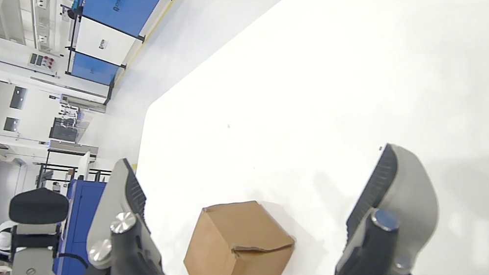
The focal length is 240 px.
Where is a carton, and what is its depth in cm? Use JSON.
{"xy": [236, 240], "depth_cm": 22.6}
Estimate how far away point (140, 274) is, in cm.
6.6
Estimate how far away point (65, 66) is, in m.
5.22
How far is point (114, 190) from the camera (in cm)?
9.5
